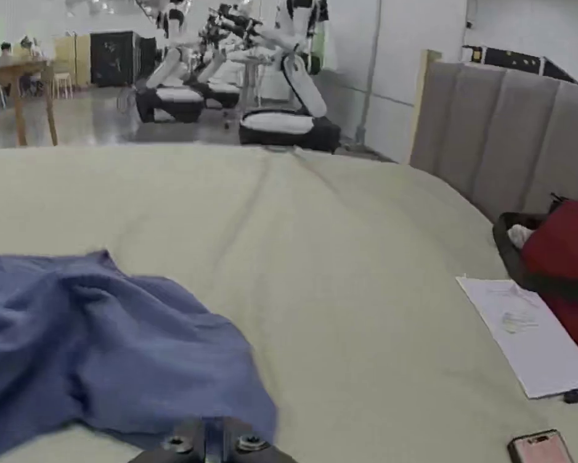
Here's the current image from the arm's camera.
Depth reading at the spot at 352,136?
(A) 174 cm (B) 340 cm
B
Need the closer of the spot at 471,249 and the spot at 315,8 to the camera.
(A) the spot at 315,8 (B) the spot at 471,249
B
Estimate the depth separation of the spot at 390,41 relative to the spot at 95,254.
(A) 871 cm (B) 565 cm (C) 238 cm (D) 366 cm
C
